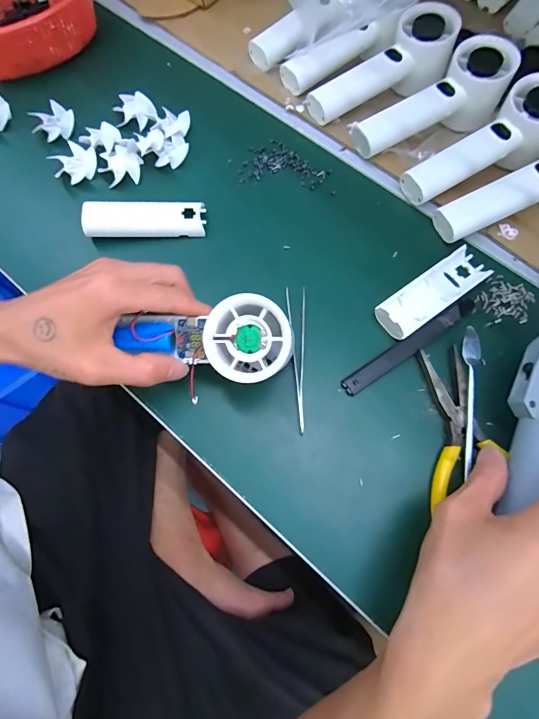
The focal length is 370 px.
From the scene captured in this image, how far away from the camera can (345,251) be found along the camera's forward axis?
334 millimetres

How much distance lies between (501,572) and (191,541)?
40.6cm

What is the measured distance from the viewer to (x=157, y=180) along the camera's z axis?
362 mm

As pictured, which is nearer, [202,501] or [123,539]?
[123,539]

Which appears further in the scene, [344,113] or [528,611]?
[344,113]

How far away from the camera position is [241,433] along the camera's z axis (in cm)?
28.8

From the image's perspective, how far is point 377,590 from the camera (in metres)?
0.251

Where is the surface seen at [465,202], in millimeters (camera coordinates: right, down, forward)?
(171, -137, 325)

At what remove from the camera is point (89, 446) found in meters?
0.498

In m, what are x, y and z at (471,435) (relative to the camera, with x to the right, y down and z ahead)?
(0.149, 0.056, 0.274)

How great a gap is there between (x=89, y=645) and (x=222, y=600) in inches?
5.98

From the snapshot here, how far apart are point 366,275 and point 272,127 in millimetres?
192

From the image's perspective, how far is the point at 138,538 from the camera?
1.550ft

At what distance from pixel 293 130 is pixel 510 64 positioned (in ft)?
0.656

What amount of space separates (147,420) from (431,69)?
51.9cm

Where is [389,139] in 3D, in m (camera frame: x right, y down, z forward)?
(0.114, -0.208, 0.352)

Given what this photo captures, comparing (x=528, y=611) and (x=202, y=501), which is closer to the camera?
(x=528, y=611)

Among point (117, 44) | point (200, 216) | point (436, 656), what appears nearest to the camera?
point (436, 656)

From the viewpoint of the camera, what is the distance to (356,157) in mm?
366

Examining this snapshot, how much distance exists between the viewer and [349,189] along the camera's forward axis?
35.9 centimetres

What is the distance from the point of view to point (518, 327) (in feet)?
1.023

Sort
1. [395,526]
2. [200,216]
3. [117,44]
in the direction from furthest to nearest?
[117,44], [200,216], [395,526]

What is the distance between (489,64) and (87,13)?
40.2 cm
